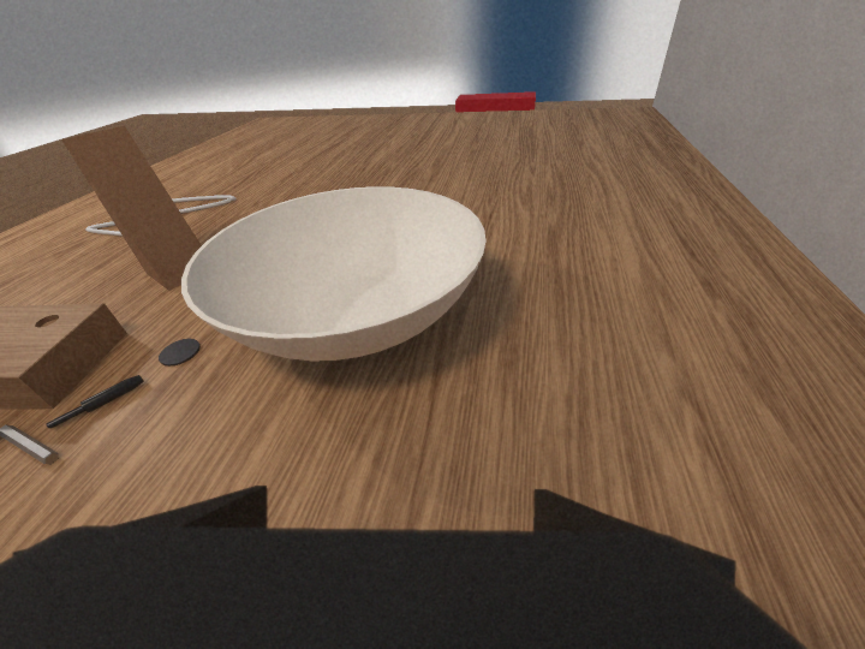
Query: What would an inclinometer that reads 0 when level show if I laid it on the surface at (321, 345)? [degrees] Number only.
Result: 69
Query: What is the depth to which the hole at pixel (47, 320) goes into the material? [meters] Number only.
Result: 0.004
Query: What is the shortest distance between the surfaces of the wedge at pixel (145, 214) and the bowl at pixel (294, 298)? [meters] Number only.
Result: 0.080
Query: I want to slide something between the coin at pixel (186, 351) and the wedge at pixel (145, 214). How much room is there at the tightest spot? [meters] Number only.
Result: 0.081
